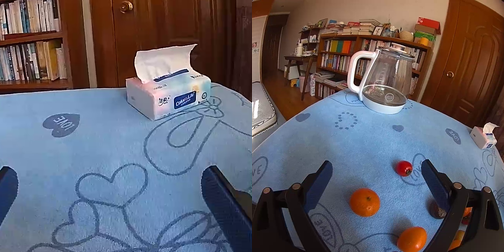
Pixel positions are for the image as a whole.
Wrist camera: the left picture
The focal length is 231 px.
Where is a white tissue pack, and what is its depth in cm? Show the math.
Pixel: (168, 97)
Edge pixels: (163, 48), (172, 113)
Span in pixels = sqrt((172 - 163)^2 + (113 - 48)^2) = 66 px
Physical span: about 10.8 cm
Distance from the camera = focal length * physical span / span in pixels = 231 * 10.8 / 66 = 37.8 cm
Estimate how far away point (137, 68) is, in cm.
37.1
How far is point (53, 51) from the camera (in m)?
1.17
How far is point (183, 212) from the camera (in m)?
0.19
